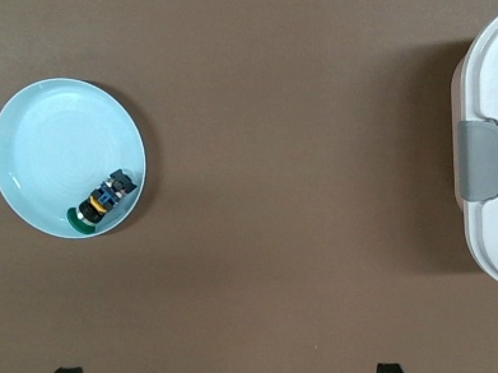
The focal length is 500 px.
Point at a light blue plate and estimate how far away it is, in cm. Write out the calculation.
Pixel: (64, 134)
Endpoints: (10, 100), (125, 215)
Size in the image = √((125 - 10)² + (215 - 100)²) = 163 px
True size ≈ 18.5 cm
Depth = focal length × true size / size in the image = 500 × 18.5 / 163 = 56.7 cm
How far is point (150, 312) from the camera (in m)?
0.61
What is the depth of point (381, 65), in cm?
52.8
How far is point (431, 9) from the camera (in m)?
0.51
